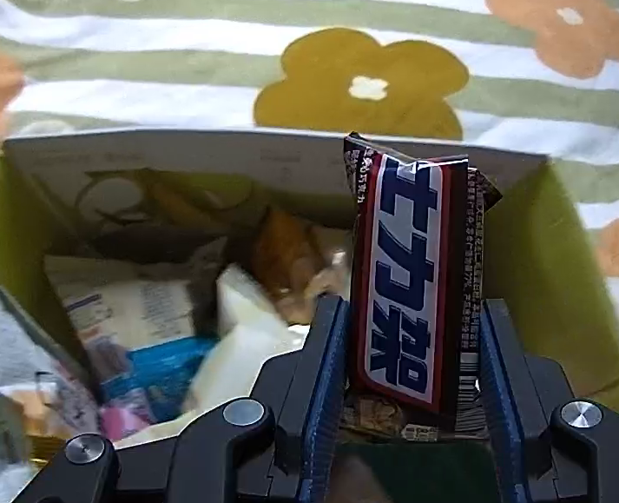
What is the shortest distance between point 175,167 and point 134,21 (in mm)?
578

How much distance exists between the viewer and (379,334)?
116 millimetres

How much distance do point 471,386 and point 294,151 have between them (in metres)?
0.179

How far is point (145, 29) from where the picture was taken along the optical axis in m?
0.723

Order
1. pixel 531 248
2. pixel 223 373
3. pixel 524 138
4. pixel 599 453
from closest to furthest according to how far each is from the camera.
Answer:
pixel 599 453
pixel 223 373
pixel 531 248
pixel 524 138

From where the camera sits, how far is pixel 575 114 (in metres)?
0.669

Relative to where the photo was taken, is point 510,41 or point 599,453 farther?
point 510,41

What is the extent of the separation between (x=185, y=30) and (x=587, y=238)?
661 mm

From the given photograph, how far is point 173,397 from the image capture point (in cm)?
26.2

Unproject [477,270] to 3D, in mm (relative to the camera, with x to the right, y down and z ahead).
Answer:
(37, 5, 115)

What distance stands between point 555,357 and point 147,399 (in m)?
0.208

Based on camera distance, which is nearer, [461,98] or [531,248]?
[531,248]

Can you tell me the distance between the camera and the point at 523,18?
747 mm

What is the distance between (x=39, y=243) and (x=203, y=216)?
0.105 meters

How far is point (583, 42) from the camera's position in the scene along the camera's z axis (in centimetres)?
73.0

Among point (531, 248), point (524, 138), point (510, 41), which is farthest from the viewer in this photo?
point (510, 41)

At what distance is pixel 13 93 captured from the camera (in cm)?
66.1

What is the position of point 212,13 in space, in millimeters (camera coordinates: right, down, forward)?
(-157, -347, 738)

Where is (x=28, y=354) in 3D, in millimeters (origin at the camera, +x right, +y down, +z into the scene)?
(-128, 49, 215)

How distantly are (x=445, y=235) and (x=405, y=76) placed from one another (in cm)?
62.1

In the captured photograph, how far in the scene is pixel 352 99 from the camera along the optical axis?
2.158ft

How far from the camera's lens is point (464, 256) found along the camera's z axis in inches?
4.55

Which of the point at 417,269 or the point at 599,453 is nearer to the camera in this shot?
the point at 599,453
